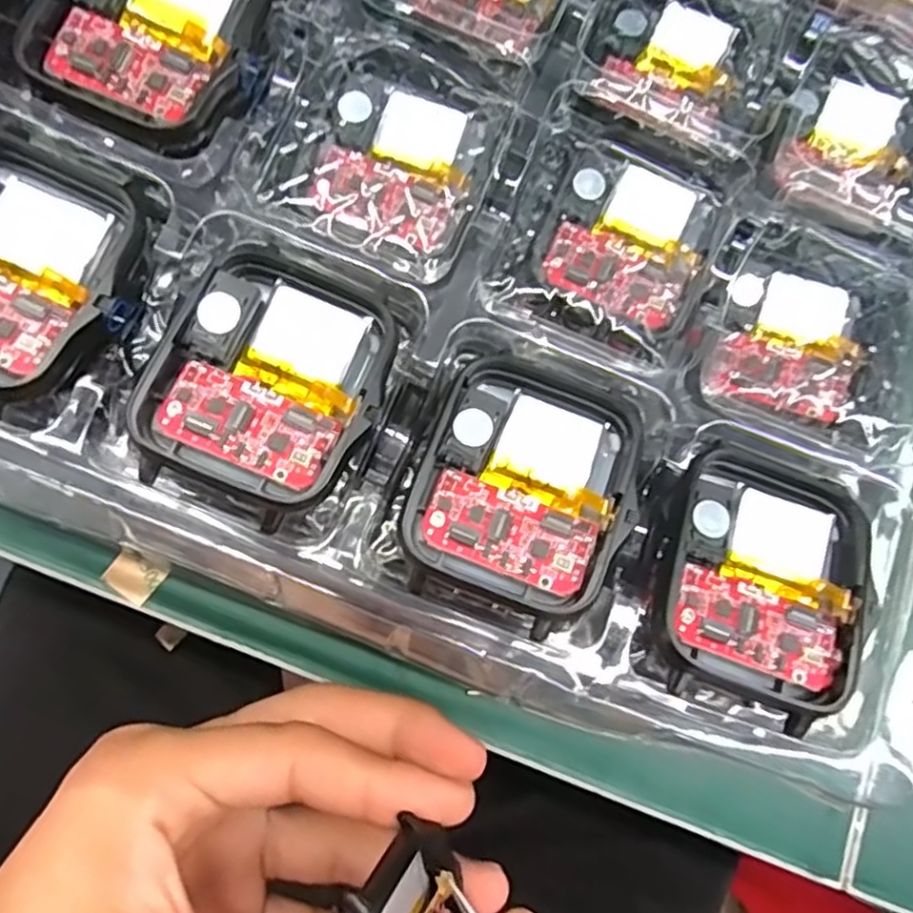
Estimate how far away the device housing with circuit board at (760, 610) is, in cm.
12.9
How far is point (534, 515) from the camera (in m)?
0.124
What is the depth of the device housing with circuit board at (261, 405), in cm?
12.4
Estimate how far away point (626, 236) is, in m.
0.144
